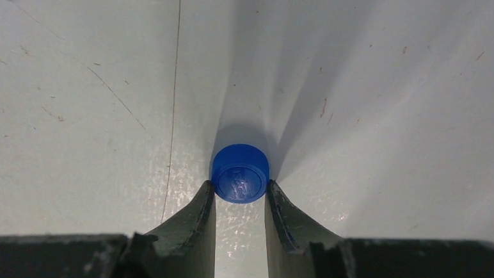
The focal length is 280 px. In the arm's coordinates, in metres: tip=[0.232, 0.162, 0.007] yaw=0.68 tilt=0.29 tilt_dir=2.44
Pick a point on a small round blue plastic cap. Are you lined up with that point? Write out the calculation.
Small round blue plastic cap: pixel (241, 172)
Going straight down, the gripper lands at: (241, 187)
Offset right in the picture ≈ 0.000 m
Offset up in the picture ≈ 0.016 m
Picture right, in the arm's axes = (cos(yaw), sin(yaw)) = (cos(0.68), sin(0.68)) = (0.778, 0.629)
Picture up, in the arm's axes = (-sin(yaw), cos(yaw)) = (-0.629, 0.778)
Move = offset right × picture right + offset up × picture up = 0.000 × (0.778, 0.629) + 0.016 × (-0.629, 0.778) = (-0.010, 0.012) m
Target = tip + move = (0.232, 0.162) + (-0.010, 0.012) = (0.222, 0.174) m
Distance to move = √((-0.010)² + 0.012²) = 0.016 m
Lined up (within 0.02 m)? 0.016 < 0.02, so yes
